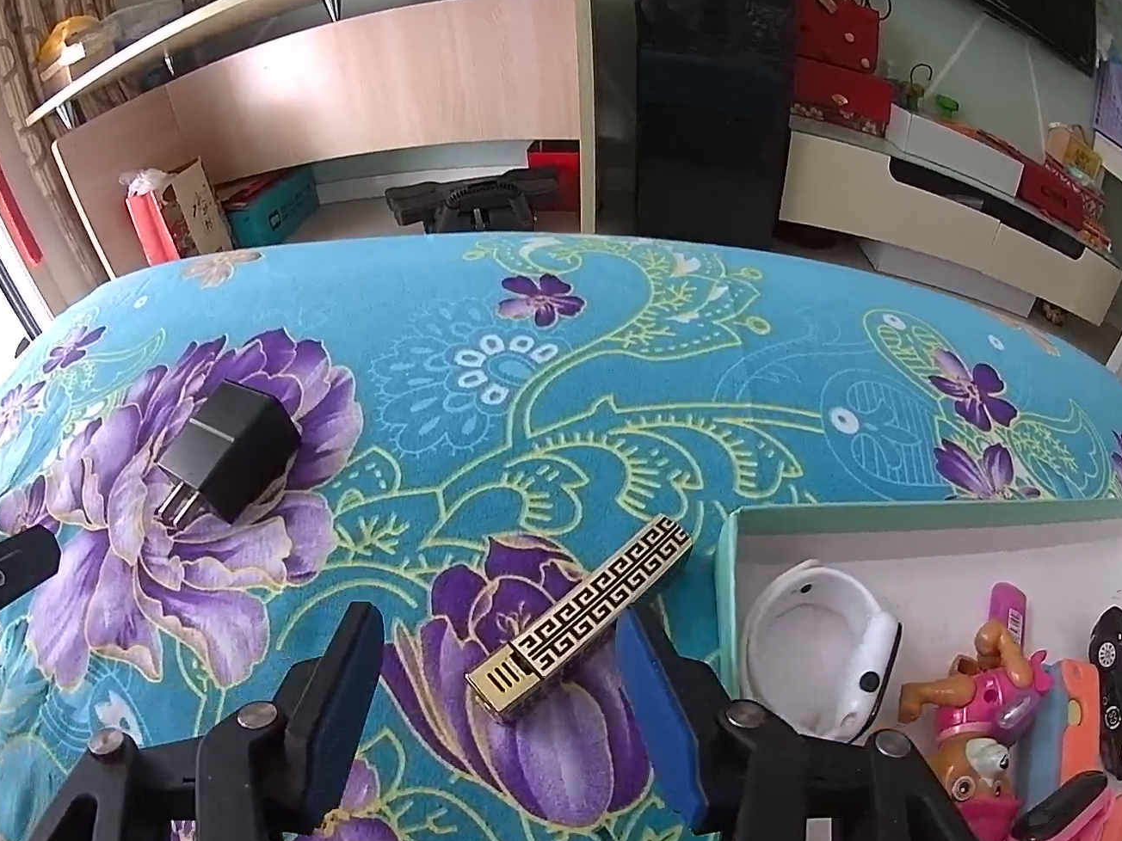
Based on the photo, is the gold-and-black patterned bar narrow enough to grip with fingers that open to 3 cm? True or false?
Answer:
true
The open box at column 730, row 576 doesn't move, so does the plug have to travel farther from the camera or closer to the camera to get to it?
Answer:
closer
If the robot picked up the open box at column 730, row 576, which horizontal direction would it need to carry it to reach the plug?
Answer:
left
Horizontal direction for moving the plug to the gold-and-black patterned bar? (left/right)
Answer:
right
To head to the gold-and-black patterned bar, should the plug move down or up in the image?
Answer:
down
